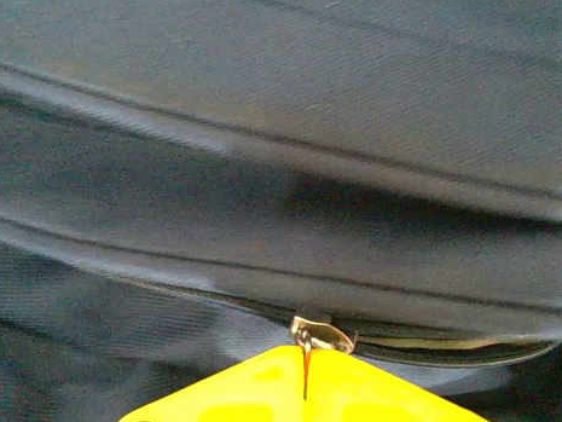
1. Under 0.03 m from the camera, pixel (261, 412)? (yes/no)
no
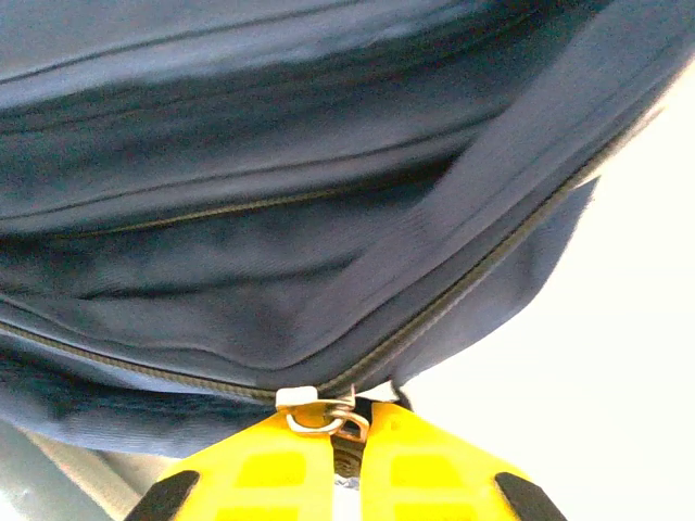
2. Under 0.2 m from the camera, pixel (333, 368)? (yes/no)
yes
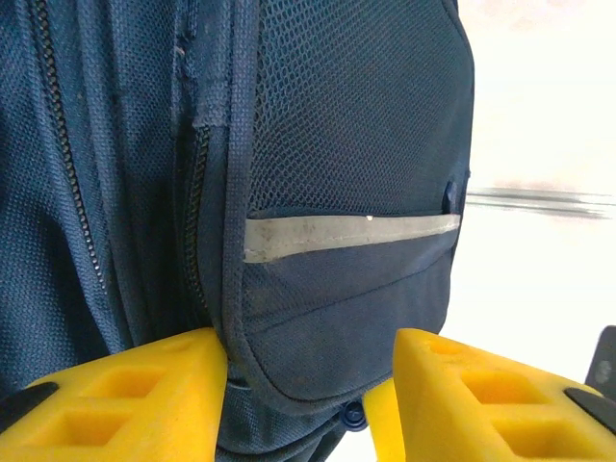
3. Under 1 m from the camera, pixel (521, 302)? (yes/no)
yes
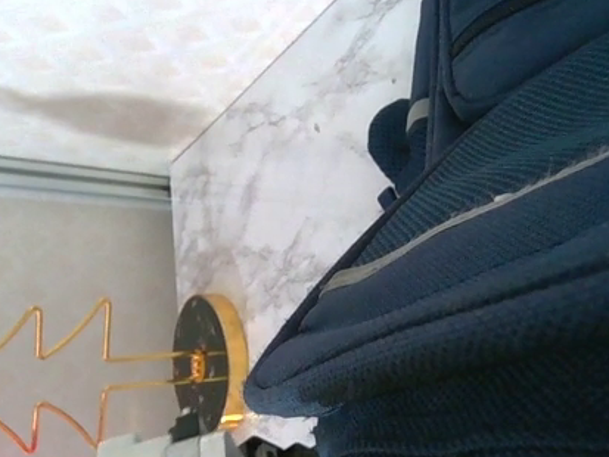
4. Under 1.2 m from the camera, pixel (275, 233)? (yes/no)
yes
